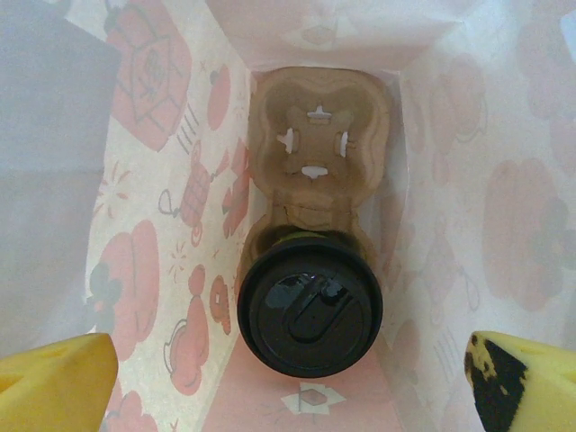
the point at (481, 337) distance from lens: 8.5 centimetres.
the point at (454, 155) / the point at (481, 337) distance: 11.5 centimetres.
the point at (351, 307) depth: 20.3 centimetres.
estimated depth of the point at (454, 155): 17.6 centimetres.
true distance the point at (564, 237) to the point at (288, 333): 14.4 centimetres.
the point at (202, 265) depth estimate: 20.9 centimetres.
camera range to the point at (288, 333): 20.6 centimetres.
farther from viewpoint the point at (256, 371) vs the point at (564, 237): The point at (256, 371).
